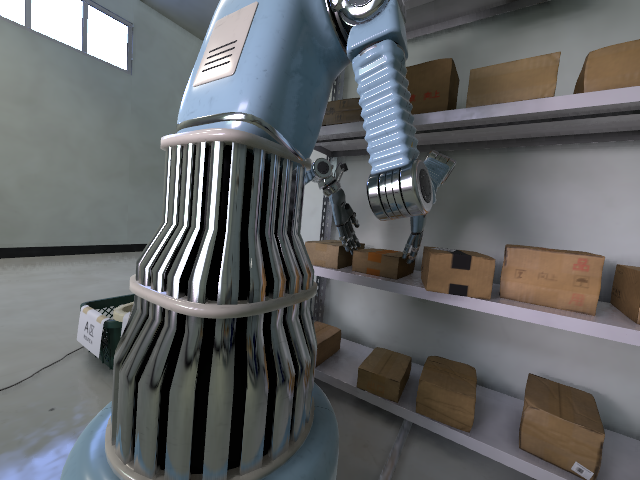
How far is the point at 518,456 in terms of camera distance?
2.245 feet

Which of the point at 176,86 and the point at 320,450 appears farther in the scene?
the point at 176,86

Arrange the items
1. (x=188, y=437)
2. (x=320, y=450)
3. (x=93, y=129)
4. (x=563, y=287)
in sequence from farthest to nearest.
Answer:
1. (x=93, y=129)
2. (x=563, y=287)
3. (x=320, y=450)
4. (x=188, y=437)

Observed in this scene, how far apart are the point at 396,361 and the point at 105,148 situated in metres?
3.79

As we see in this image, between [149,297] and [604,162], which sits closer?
[149,297]

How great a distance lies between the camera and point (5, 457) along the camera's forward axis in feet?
2.15

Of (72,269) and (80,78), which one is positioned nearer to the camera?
(72,269)

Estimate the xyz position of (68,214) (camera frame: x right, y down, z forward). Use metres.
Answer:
(-2.681, -0.272, 2.970)

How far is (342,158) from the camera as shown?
1.29m

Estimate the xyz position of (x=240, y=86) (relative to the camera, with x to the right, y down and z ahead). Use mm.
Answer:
(-118, -227, 412)

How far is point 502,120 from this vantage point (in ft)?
2.55

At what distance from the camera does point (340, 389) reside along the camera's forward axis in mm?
1030

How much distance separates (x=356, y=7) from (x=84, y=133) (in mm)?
3731

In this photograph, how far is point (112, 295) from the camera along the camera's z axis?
1842 millimetres

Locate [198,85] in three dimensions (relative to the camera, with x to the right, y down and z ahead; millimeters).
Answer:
(-205, -261, 471)

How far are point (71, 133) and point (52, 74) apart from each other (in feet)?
1.79

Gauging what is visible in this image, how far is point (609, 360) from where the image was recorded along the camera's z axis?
2.696ft

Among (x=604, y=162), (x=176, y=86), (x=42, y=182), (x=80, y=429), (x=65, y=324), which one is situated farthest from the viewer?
(x=176, y=86)

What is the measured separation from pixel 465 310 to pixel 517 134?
0.62 m

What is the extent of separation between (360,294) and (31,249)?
3391 mm

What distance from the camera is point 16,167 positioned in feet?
8.59

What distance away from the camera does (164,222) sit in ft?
1.54

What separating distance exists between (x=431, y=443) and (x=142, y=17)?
188.57 inches
